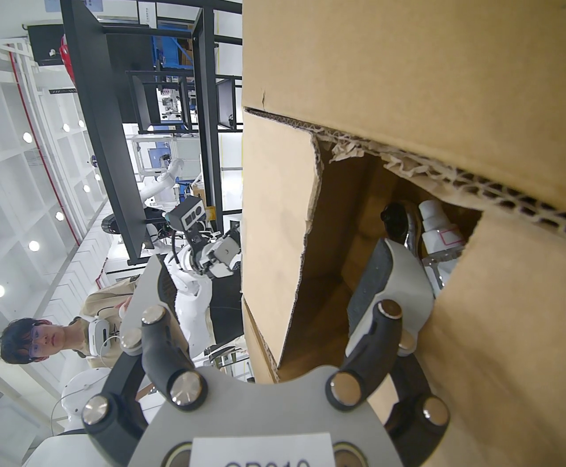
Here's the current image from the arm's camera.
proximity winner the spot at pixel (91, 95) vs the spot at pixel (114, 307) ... The spot at pixel (91, 95)
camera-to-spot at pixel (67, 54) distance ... 19.5 inches
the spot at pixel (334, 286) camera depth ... 12.6 inches
